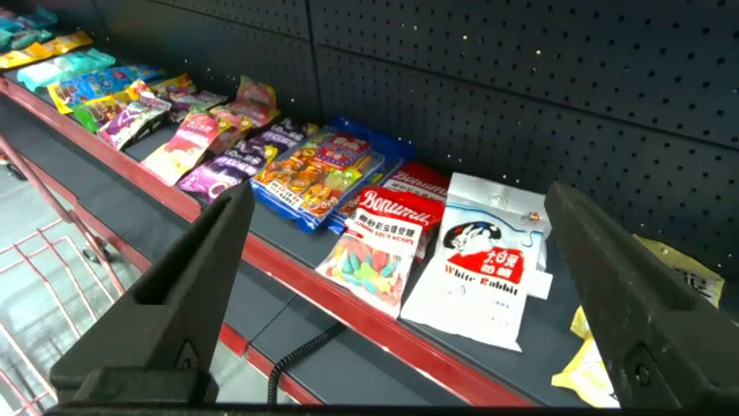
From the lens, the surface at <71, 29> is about 121.4cm away.
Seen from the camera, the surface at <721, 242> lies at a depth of 48.2cm.
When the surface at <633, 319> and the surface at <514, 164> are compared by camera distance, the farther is the surface at <514, 164>.
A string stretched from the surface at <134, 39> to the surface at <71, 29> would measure 39.2cm.
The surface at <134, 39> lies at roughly 102.4cm from the camera.
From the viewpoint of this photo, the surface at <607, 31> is 41.8cm away.
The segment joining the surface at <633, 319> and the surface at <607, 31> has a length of 45.2cm.
